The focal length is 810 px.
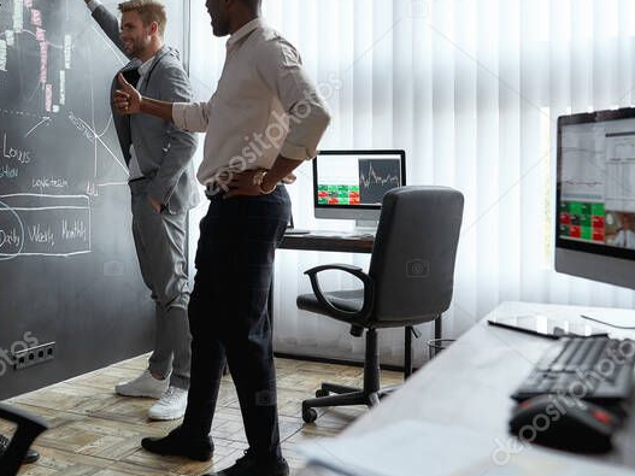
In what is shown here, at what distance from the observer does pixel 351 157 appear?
3972 millimetres

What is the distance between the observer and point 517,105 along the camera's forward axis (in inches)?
158

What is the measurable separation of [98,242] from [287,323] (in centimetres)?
117

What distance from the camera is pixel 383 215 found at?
2953mm

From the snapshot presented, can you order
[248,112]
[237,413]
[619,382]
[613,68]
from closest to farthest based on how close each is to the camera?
[619,382] → [248,112] → [237,413] → [613,68]

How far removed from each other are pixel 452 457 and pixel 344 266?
2275 millimetres

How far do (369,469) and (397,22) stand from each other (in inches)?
142

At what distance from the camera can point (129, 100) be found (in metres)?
2.63

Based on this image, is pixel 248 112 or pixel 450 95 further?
pixel 450 95

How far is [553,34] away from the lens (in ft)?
12.9

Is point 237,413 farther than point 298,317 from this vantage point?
No

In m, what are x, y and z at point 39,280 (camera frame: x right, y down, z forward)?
(-1.22, 0.19, 3.42)

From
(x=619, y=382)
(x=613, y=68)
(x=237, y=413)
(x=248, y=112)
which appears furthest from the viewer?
(x=613, y=68)

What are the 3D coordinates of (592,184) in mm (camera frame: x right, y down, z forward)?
(578, -115, 1819)

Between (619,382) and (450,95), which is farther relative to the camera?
(450,95)

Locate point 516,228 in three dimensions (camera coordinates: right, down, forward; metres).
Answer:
(0.94, -0.05, 4.06)

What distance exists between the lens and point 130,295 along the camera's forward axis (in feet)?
13.6

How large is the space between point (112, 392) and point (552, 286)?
2103mm

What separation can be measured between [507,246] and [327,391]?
1200mm

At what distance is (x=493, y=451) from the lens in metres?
0.90

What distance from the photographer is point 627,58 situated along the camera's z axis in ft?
12.6

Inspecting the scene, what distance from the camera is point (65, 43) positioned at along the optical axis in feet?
11.6

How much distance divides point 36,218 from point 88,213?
0.39m
